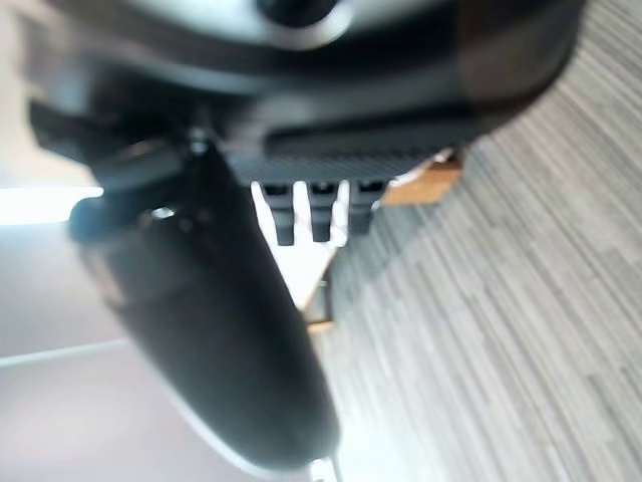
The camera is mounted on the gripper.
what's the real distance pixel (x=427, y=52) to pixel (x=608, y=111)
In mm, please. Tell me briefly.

Roughly 772 mm.

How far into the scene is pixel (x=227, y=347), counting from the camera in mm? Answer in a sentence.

The depth is 76 mm.

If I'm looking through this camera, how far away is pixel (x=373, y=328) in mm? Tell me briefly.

Close to 1559 mm.

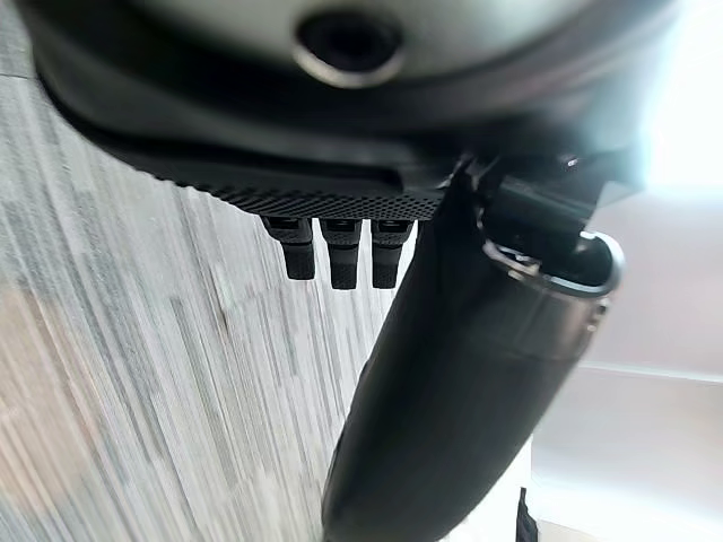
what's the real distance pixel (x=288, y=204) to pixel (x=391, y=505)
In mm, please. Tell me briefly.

Roughly 75 mm.

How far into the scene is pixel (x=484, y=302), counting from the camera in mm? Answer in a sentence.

The depth is 59 mm.

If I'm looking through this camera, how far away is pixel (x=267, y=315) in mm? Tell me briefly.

Close to 677 mm.

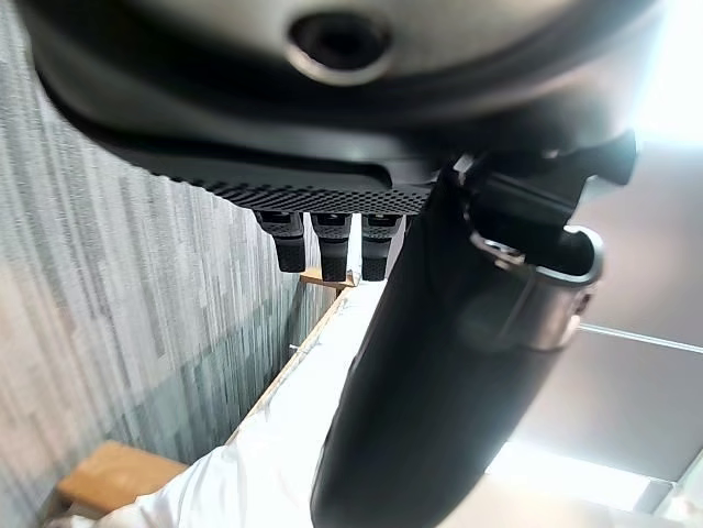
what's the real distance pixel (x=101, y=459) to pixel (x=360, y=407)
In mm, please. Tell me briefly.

Roughly 1026 mm.

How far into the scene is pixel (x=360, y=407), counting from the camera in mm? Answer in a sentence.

The depth is 77 mm.

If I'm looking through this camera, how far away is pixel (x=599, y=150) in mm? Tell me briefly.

Close to 60 mm.

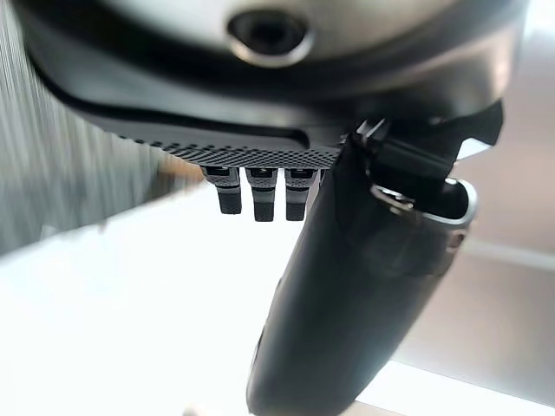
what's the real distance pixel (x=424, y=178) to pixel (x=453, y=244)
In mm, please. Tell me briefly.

Roughly 16 mm.

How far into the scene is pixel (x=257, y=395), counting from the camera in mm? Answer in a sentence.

The depth is 95 mm.

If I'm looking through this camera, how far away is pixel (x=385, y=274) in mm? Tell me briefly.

Close to 61 mm.

